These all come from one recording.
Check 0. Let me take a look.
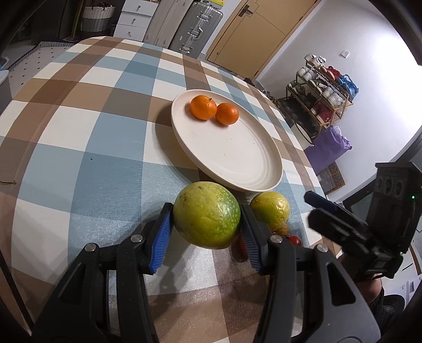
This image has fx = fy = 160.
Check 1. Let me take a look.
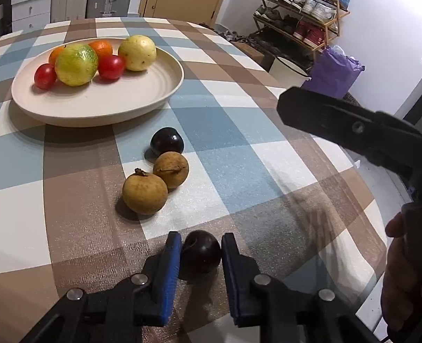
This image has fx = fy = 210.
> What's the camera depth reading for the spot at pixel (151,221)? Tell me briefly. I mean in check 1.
Maybe 15 centimetres.
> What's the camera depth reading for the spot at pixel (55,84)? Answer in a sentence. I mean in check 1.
It's roughly 20 centimetres from the lens.
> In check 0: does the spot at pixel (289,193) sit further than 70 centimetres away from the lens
No
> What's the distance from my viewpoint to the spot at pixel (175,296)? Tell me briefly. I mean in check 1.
Maybe 12 centimetres.
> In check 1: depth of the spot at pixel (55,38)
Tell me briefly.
About 29 centimetres from the camera.
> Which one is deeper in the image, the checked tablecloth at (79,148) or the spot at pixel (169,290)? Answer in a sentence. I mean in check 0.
That's the checked tablecloth at (79,148).
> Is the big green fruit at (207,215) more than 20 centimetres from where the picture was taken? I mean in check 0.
No
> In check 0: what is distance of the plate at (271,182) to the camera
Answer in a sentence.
The depth is 24 centimetres.
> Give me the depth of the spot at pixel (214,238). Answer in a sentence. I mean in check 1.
It's about 12 centimetres away.
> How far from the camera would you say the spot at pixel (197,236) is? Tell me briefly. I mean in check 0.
Approximately 10 centimetres.
